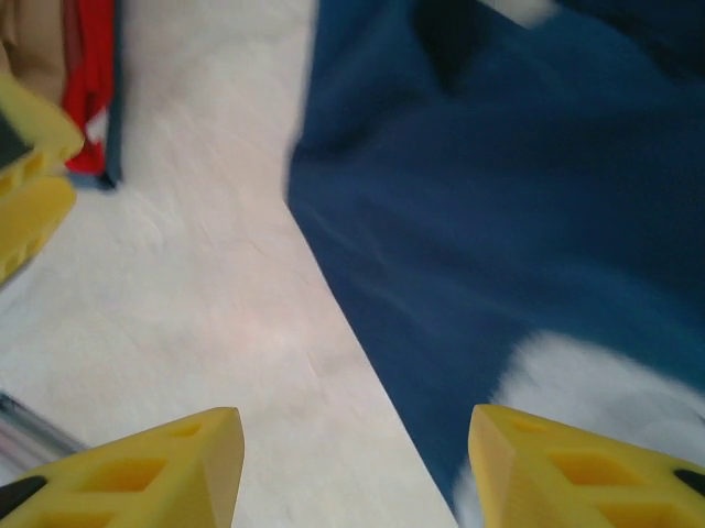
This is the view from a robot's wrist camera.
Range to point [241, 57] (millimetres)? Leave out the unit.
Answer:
246
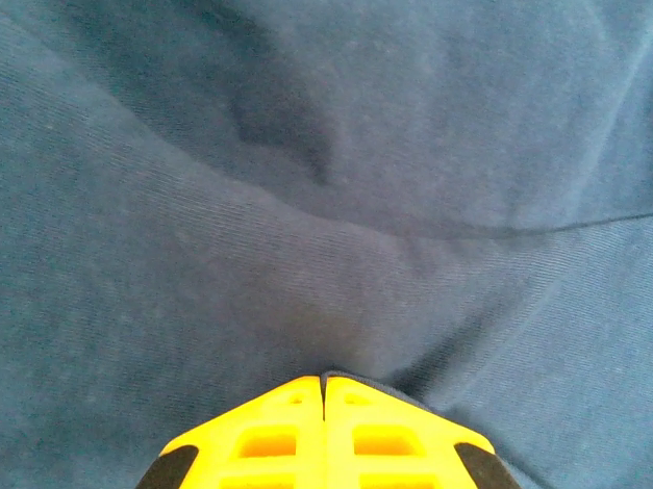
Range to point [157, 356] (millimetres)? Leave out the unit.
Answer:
93
